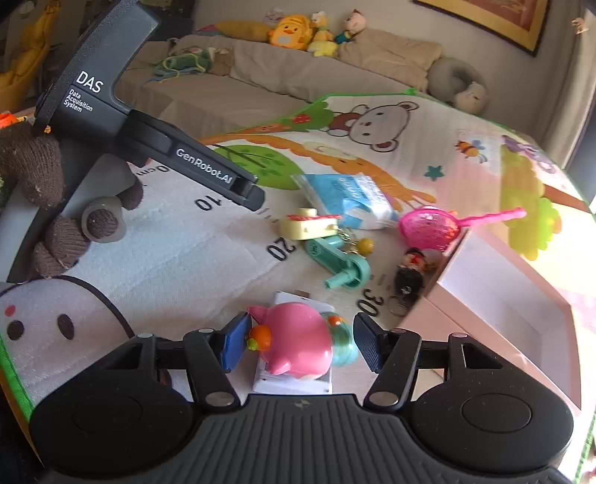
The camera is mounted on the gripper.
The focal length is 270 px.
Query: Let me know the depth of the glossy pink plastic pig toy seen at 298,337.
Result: about 0.13 metres
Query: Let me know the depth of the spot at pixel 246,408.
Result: about 0.05 metres
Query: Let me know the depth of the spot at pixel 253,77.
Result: about 1.42 metres
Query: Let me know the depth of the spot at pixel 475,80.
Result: about 0.94 metres
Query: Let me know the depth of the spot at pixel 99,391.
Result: about 0.05 metres
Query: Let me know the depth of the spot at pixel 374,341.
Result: about 0.10 metres
